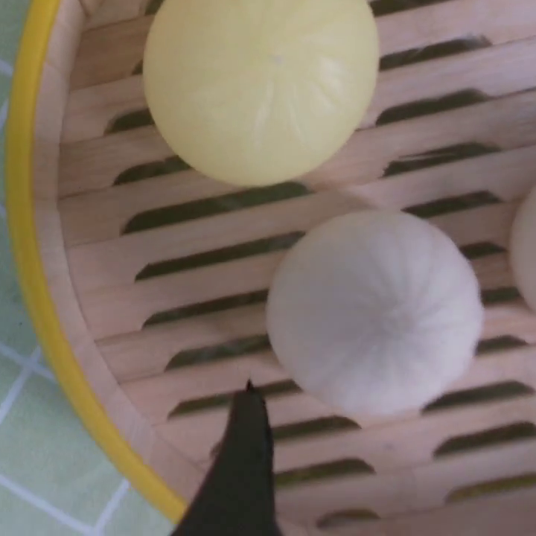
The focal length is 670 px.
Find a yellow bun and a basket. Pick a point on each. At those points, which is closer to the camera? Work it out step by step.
Yellow bun: pixel (260, 65), depth ≈ 14.9 cm
Basket: pixel (152, 246), depth ≈ 18.8 cm
Comparison: 14.9 < 18.8
Closer: yellow bun
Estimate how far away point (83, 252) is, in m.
0.189
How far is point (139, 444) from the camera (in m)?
0.167
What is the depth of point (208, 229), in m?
0.188
